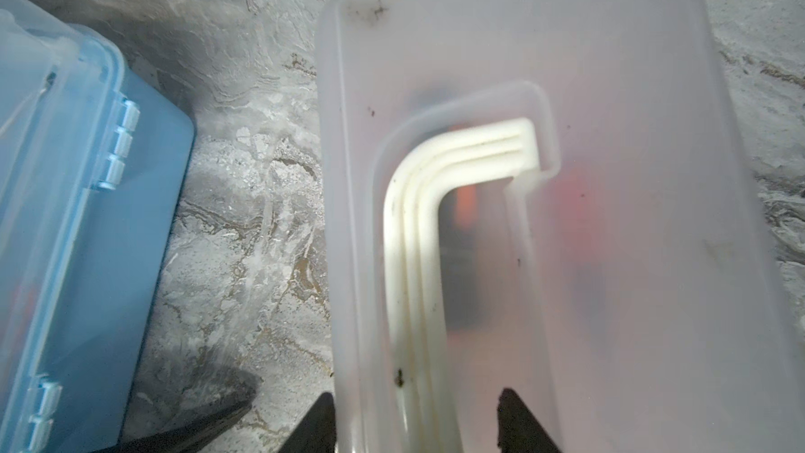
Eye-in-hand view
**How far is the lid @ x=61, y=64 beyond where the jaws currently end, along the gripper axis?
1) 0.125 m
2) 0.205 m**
1) 0.125 m

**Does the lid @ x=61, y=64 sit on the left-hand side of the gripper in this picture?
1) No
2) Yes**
2) Yes

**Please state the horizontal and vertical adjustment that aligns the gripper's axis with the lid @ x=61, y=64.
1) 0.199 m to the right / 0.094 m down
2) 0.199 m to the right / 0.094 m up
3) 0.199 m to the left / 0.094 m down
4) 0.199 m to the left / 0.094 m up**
4) 0.199 m to the left / 0.094 m up

